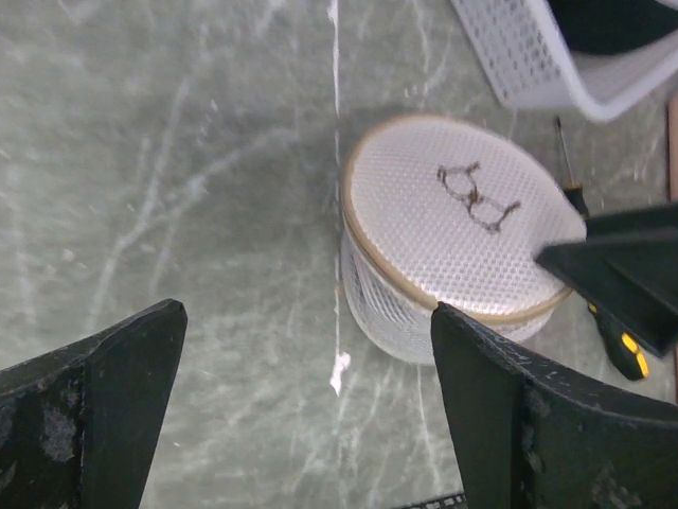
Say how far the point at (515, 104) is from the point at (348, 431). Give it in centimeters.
33.4 cm
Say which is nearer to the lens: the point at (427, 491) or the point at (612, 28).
the point at (427, 491)
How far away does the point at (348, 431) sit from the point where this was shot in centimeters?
36.9 cm
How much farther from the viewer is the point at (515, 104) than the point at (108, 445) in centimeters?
34.2 cm
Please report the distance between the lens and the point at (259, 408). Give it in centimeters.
33.7 cm
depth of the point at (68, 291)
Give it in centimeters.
28.5 cm
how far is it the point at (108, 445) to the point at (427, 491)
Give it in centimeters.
37.1 cm
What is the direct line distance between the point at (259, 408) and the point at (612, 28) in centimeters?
49.3 cm
